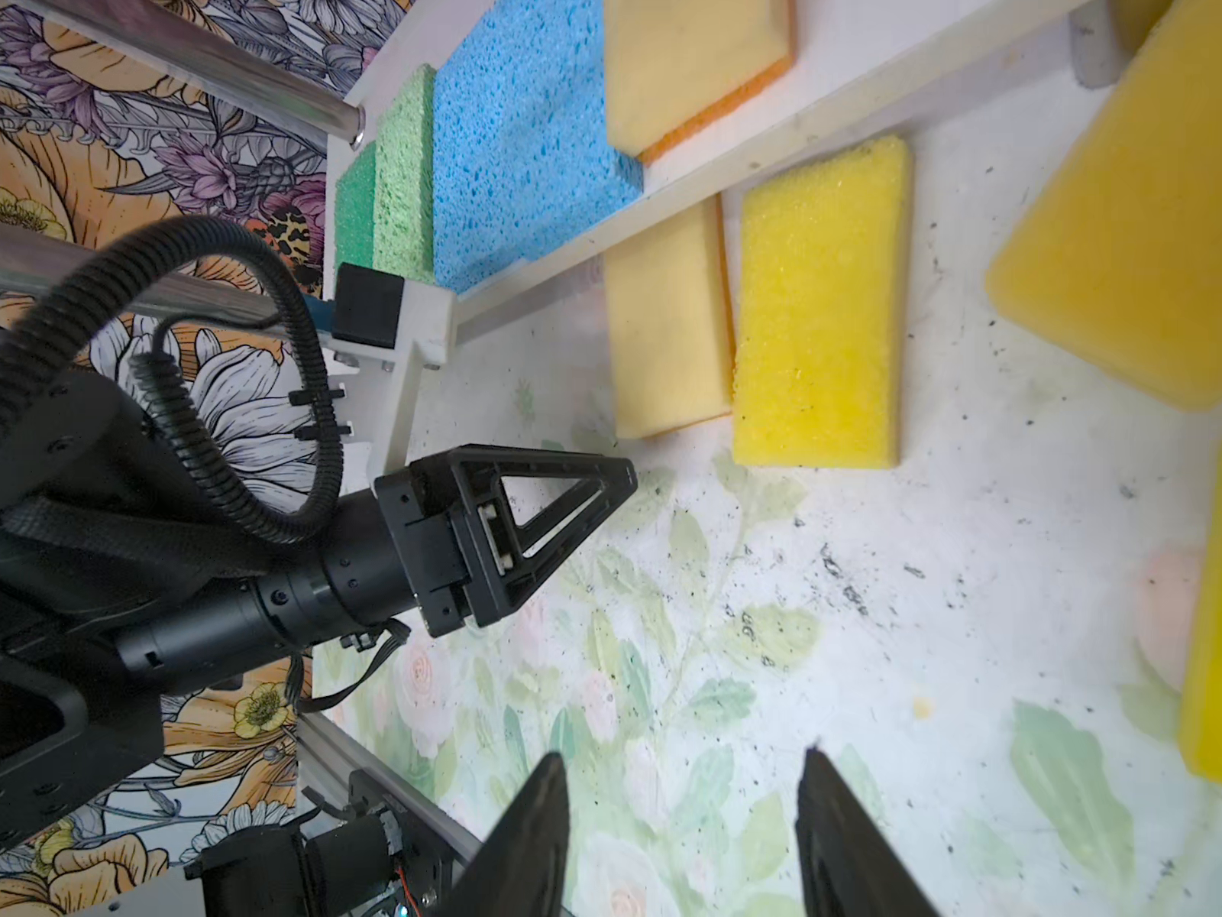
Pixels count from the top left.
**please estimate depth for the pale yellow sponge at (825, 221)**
Roughly 210 millimeters

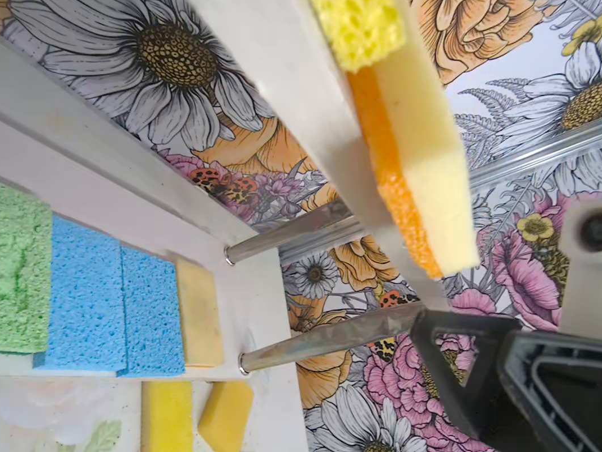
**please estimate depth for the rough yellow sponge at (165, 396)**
Roughly 463 millimeters

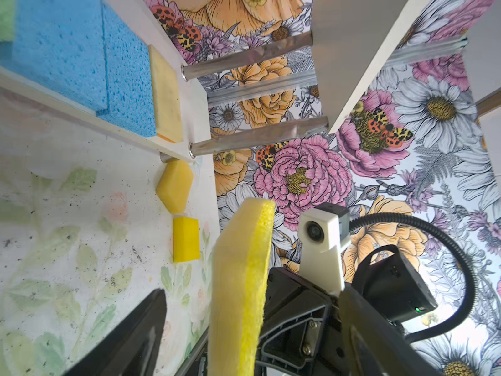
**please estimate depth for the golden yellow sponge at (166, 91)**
Roughly 317 millimeters

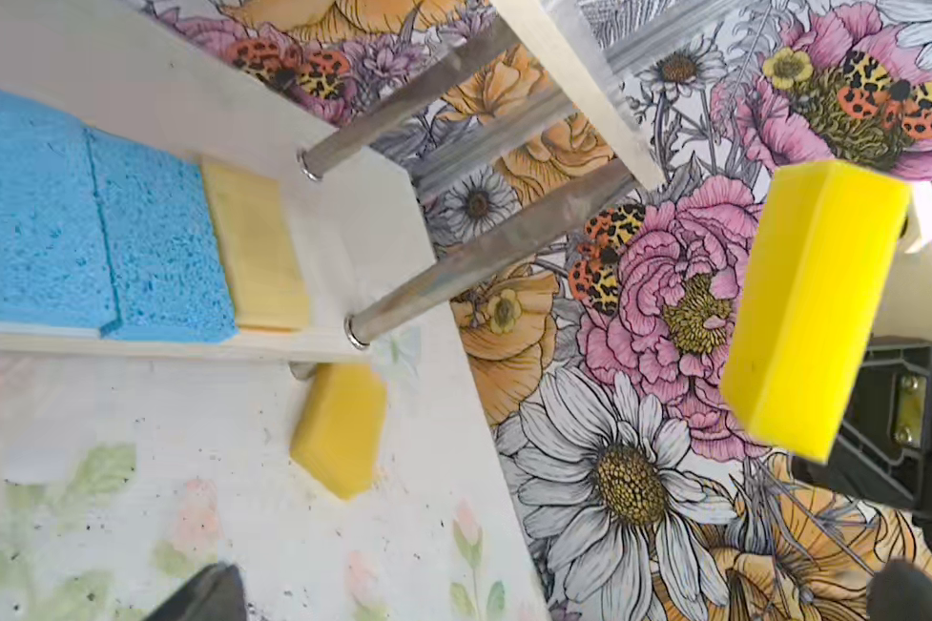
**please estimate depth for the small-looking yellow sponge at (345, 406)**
Roughly 556 millimeters

